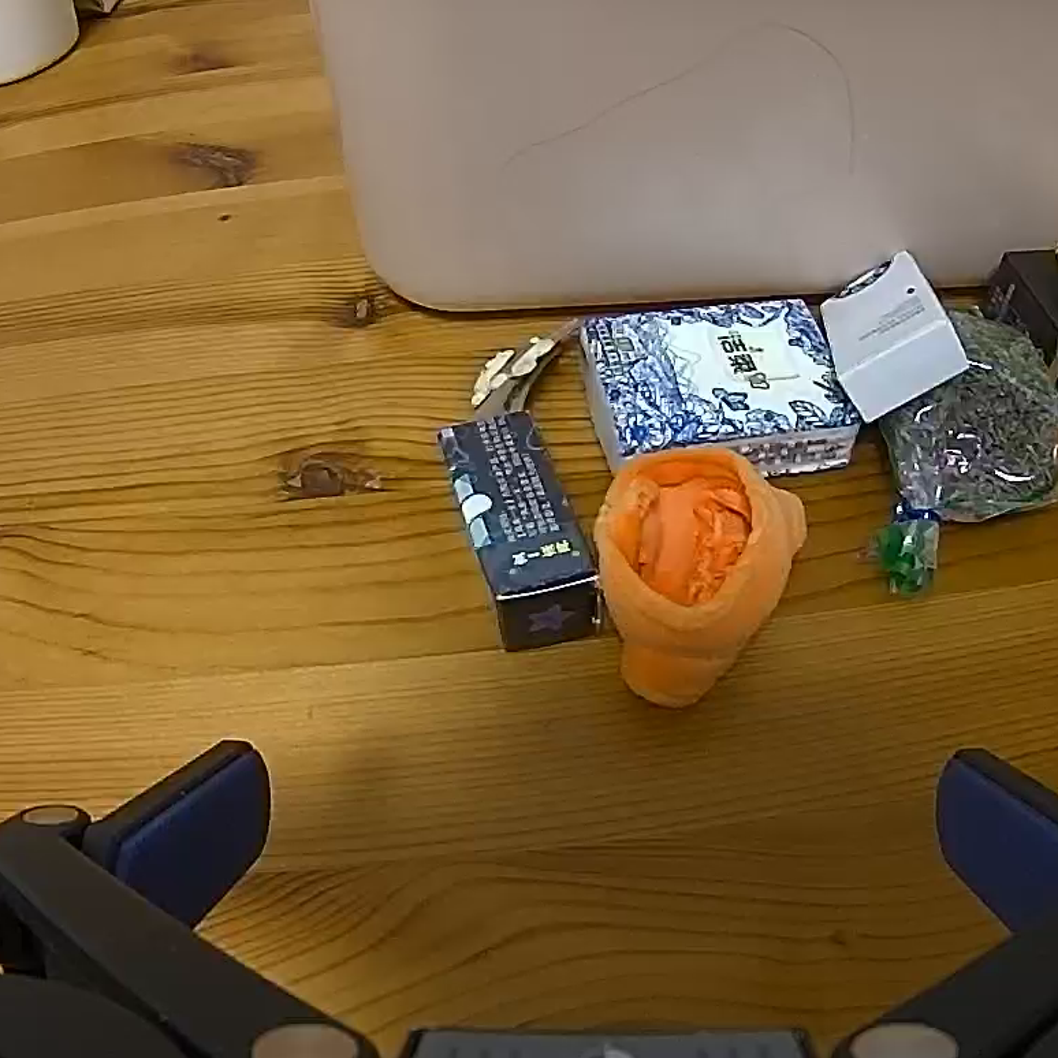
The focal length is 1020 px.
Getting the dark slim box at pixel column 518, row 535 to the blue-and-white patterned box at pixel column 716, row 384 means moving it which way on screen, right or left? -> right
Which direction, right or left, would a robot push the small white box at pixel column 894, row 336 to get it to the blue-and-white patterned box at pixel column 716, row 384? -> left
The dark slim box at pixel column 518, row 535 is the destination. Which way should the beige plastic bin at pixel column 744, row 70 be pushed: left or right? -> left
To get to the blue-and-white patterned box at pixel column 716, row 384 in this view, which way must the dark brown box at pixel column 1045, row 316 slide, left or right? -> left
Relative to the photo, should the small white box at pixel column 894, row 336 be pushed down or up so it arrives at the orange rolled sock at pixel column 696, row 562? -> down
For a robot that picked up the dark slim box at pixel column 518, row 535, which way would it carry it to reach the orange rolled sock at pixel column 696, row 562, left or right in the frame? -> right
